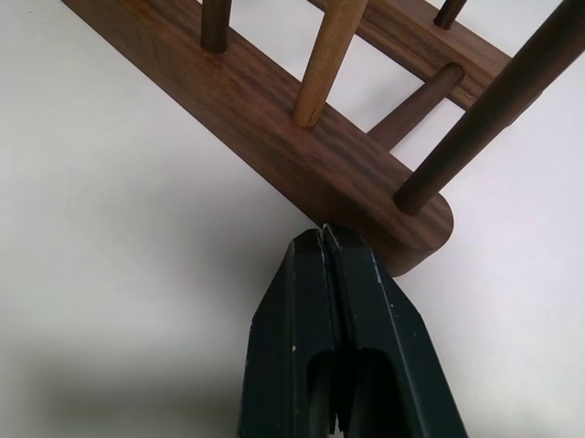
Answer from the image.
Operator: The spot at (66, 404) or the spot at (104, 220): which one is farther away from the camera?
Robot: That's the spot at (104, 220).
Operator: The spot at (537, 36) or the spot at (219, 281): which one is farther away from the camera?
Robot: That's the spot at (219, 281).
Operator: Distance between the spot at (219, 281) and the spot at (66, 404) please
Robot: I get 4.4 centimetres.
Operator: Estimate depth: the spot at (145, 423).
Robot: I'd estimate 8.1 centimetres.
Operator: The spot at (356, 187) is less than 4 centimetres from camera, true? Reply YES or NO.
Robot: NO
